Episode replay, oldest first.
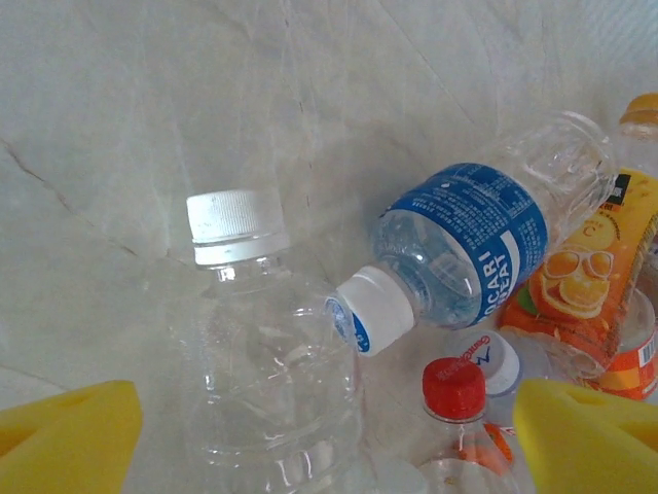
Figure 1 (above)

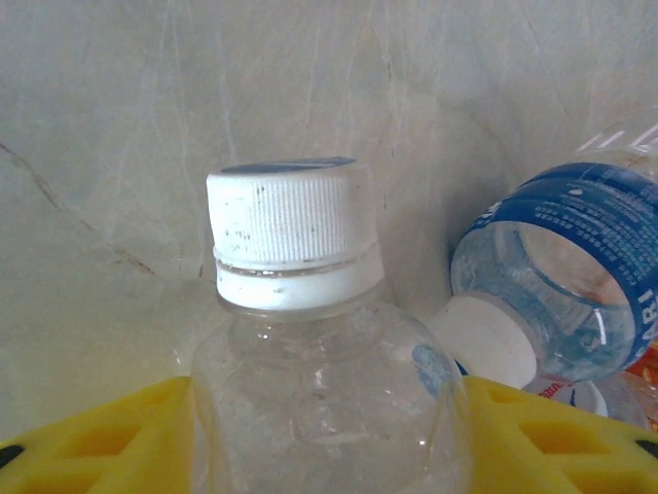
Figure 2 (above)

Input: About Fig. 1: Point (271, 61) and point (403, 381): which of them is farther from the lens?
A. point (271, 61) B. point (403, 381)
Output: B. point (403, 381)
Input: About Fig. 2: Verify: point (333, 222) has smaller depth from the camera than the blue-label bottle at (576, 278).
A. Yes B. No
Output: A. Yes
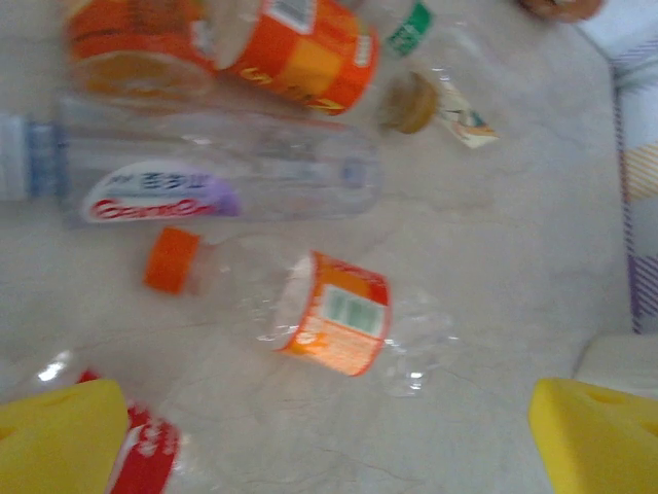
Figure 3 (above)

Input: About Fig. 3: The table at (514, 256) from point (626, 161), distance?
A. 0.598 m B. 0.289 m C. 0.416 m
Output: C. 0.416 m
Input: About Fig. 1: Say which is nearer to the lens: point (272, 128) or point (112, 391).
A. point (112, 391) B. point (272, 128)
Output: A. point (112, 391)
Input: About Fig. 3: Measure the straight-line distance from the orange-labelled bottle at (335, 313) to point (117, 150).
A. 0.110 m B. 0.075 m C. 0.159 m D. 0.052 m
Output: A. 0.110 m
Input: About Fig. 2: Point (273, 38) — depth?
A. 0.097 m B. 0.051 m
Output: A. 0.097 m
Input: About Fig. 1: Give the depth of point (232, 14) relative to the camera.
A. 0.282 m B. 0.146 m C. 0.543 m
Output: B. 0.146 m
